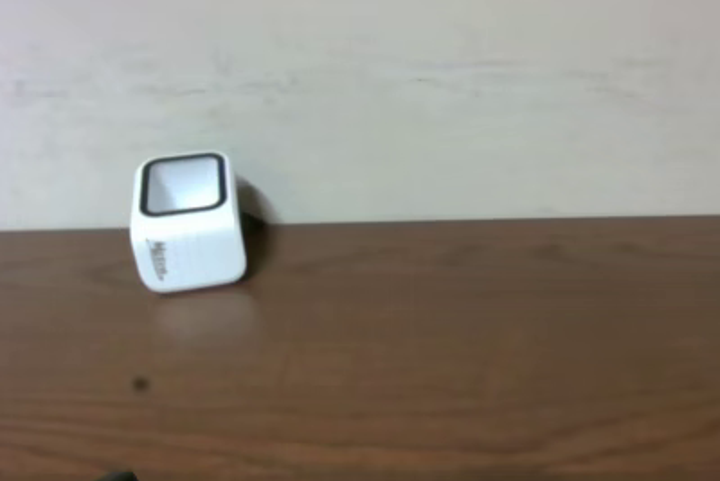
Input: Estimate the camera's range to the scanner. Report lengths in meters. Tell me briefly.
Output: Measured from the camera, the scanner is 0.48 metres away.
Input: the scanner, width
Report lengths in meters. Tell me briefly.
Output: From the image, the width of the scanner is estimated at 0.09 metres.
